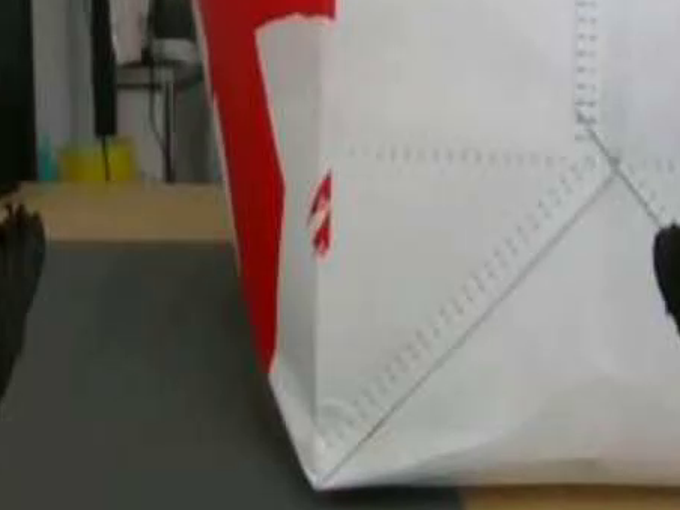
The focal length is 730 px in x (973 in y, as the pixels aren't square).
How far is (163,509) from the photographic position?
0.903ft

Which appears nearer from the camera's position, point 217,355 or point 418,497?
point 418,497

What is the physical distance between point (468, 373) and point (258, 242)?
0.091 meters

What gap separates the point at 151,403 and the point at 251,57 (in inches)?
5.57

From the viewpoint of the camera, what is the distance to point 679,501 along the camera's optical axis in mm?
297

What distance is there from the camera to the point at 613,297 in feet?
0.892

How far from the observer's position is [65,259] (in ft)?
1.803

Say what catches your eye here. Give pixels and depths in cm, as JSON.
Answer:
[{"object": "takeout bag", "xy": [528, 92], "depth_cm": 26.0}]

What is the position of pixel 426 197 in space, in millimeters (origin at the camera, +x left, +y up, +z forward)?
(-31, 15, 262)

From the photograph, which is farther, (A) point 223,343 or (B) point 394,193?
(A) point 223,343

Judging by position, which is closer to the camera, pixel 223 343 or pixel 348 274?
pixel 348 274

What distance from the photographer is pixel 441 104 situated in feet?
0.850

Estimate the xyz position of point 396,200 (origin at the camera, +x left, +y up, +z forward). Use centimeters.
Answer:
(-2.0, 1.4, 26.2)

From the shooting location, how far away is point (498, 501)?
0.288 meters

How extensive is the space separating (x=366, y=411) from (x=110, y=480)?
10.7 cm

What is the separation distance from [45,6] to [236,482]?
3.346ft

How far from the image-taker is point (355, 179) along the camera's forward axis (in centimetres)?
26.1

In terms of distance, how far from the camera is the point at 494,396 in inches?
10.73
